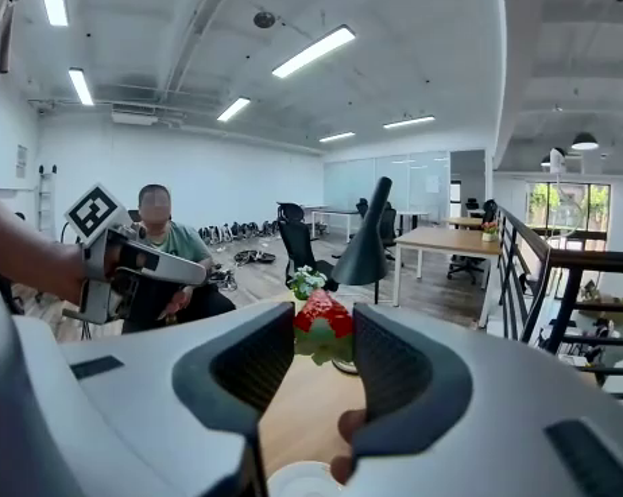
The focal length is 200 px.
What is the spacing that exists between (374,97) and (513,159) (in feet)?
13.90

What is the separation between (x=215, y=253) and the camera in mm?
4171

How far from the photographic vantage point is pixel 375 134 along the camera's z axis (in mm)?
5011

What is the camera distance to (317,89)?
3.62 meters

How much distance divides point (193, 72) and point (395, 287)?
483.7cm

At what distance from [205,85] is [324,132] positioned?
384.2 centimetres

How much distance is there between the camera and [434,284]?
2.51 meters

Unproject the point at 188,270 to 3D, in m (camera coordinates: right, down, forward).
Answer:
(-0.150, 0.030, 0.233)

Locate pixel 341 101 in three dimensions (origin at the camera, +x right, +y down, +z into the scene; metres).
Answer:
(0.726, -3.629, 4.153)

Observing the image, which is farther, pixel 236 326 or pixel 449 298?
pixel 449 298

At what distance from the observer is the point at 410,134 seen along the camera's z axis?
172.85 inches

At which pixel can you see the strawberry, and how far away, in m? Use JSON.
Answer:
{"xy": [322, 323], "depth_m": 0.111}

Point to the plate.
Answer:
(300, 496)

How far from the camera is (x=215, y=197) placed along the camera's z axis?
4846 mm

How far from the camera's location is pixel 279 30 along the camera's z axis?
184.2 cm

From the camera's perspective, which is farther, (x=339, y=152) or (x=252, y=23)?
(x=339, y=152)

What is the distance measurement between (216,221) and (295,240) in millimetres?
4088

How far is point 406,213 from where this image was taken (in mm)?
4670

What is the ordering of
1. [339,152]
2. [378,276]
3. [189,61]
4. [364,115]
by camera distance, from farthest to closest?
[339,152] > [364,115] > [189,61] > [378,276]
